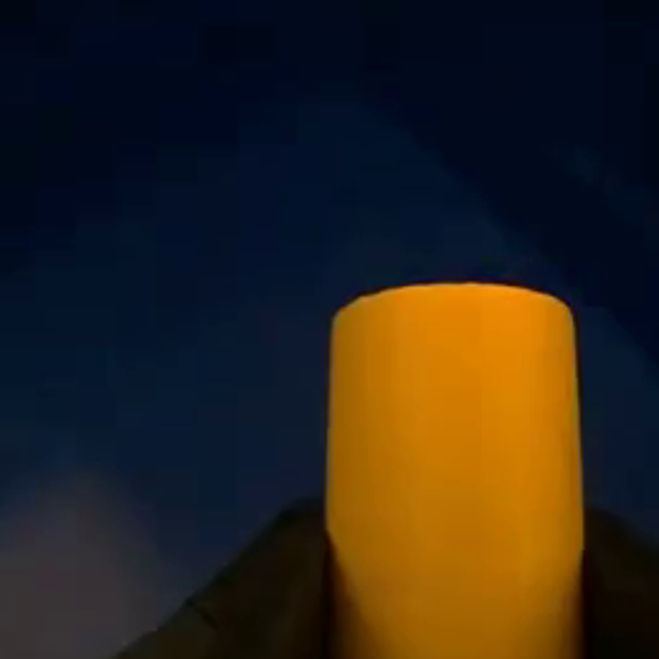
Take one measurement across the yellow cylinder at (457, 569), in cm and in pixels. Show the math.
True span ≈ 2.7 cm
Opposite edges: (336, 570), (579, 568)
Span in the image = √((579 − 336)² + (570 − 568)²) = 243 px
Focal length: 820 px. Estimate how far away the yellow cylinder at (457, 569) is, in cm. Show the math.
Depth = focal length × true span ÷ span in the image = 820 × 2.7 ÷ 243 = 9.1 cm
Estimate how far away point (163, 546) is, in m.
0.272
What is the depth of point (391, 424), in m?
0.093
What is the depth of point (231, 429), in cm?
28.8
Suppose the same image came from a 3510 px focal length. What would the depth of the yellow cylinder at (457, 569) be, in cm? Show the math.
Depth = focal length × true span ÷ span in the image = 3510 × 2.7 ÷ 243 = 39.0 cm
